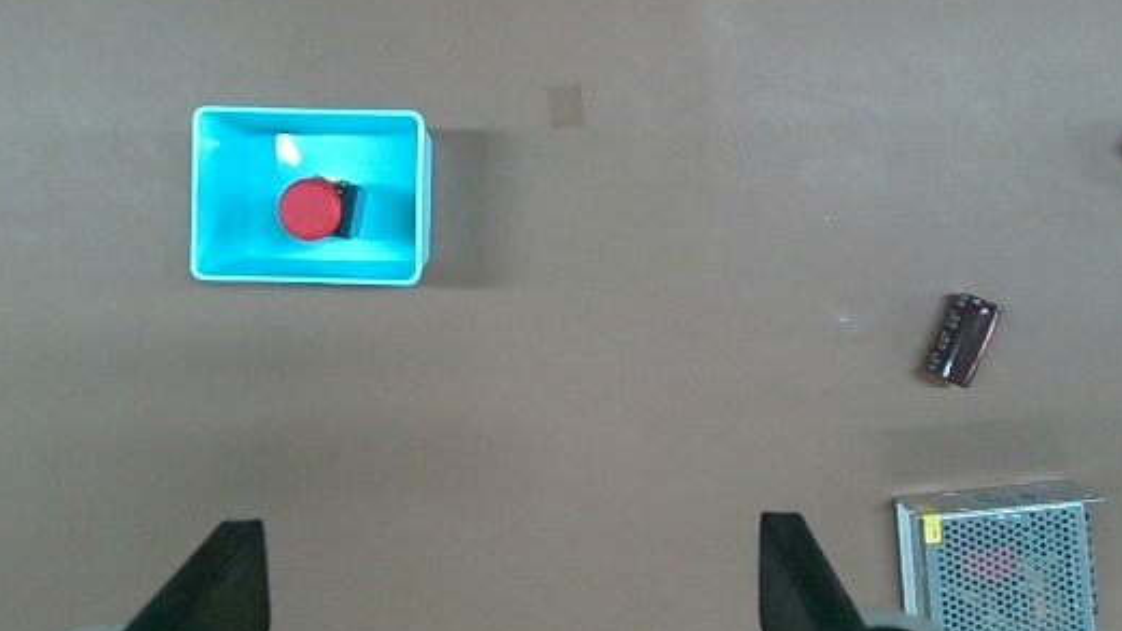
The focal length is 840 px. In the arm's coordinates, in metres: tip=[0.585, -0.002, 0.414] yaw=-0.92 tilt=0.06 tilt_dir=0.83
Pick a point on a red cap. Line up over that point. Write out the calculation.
Red cap: pixel (313, 205)
Spot straight below the gripper: (565, 293)
Offset right in the image ≈ -0.151 m
Offset up in the image ≈ 0.066 m
Image right, in the arm's axes = (cos(yaw), sin(yaw)) = (cos(-0.92), sin(-0.92)) = (0.606, -0.796)
Image up, in the arm's axes = (-sin(yaw), cos(yaw)) = (0.796, 0.606)
Move = offset right · image right + offset up · image up = -0.151 · (0.606, -0.796) + 0.066 · (0.796, 0.606) = (-0.039, 0.160) m
New position = tip + move = (0.585, -0.002) + (-0.039, 0.160) = (0.546, 0.158) m
Length of the move = √((-0.039)² + 0.160²) = 0.165 m
Lined up before the move (within 0.02 m)? 0.165 ≥ 0.02, so no
